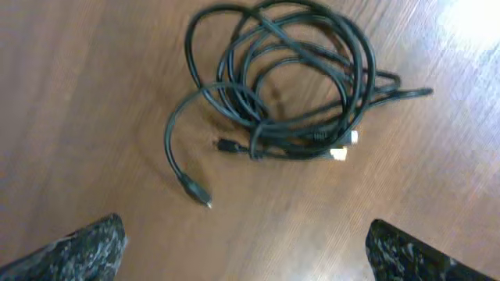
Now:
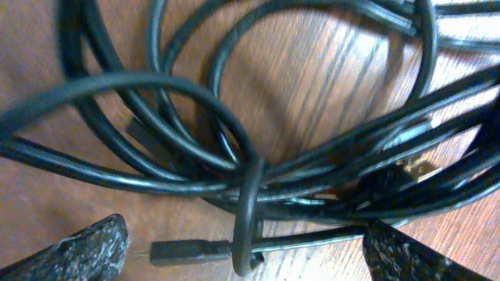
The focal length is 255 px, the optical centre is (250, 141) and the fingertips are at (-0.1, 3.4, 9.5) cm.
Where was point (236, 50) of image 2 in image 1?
[269, 76]
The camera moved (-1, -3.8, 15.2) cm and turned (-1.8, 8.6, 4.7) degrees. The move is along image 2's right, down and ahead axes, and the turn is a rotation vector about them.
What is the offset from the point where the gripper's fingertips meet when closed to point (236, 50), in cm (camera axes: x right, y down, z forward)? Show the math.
Same point in image 1: (269, 76)
Lens distortion: small, but the shift is too small to rely on once the turn is undone
Depth by eye ≈ 11.1 cm
Right of the camera = (x − centre x) × depth ÷ focal length = (236 − 250) × 11.1 ÷ 255 = -0.6 cm
Down from the camera = (y − centre y) × depth ÷ focal length = (50 − 141) × 11.1 ÷ 255 = -4.0 cm
Offset = (right, down, depth) − fingertips = (-0.6, -4.0, 11.1) − (-0.1, 3.4, 9.5) = (-0.5, -7.4, 1.6) cm
Is that point where the fingertips would close? no
